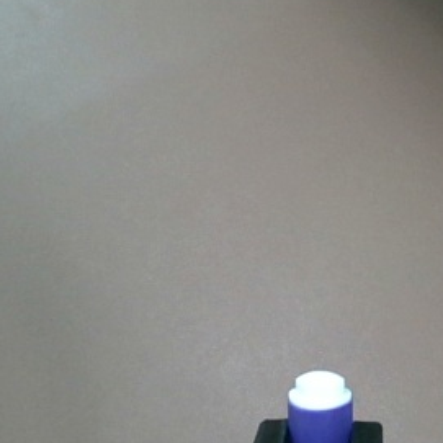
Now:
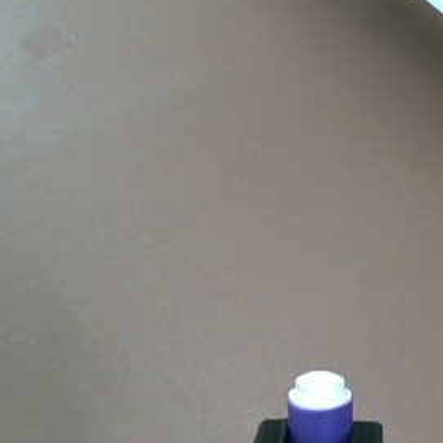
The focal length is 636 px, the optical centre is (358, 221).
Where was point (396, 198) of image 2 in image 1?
[407, 178]
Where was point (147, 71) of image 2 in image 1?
[151, 32]
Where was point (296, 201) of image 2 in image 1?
[305, 181]
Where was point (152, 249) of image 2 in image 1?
[161, 233]
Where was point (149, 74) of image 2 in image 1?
[152, 36]
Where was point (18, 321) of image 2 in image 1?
[32, 308]
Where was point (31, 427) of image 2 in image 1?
[50, 416]
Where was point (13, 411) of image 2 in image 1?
[32, 400]
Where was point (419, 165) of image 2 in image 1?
[431, 141]
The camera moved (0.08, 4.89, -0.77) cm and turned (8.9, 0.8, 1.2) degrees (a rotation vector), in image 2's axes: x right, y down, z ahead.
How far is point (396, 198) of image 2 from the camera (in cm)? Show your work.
Match in image 1: (407, 178)
Lens distortion: small
Without the rotation = (407, 178) rotated by (-8.9, -0.8, -1.2) degrees = (398, 276)
Disparity in y = 276 - 198 = 78 px
Pixels from centre = 276 - 221 = 55 px
Depth = (focal length * move down - pixels from centre * move ahead) / disparity = (636 * 4.89 - 55 * (-0.77)) / 78 = (3110.04 - (-42.35)) / 78 = 3152.39 / 78 = 40.4 cm
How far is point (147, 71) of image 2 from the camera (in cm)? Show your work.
Match in image 1: (151, 32)
Lens distortion: small
Without the rotation = (151, 32) rotated by (-8.9, -0.8, -1.2) degrees = (145, 139)
Disparity in y = 139 - 71 = 68 px
Pixels from centre = 139 - 221 = -82 px
Depth = (focal length * move down - pixels from centre * move ahead) / disparity = (636 * 4.89 - (-82) * (-0.77)) / 68 = (3110.04 - 63.14) / 68 = 3046.9 / 68 = 44.8 cm
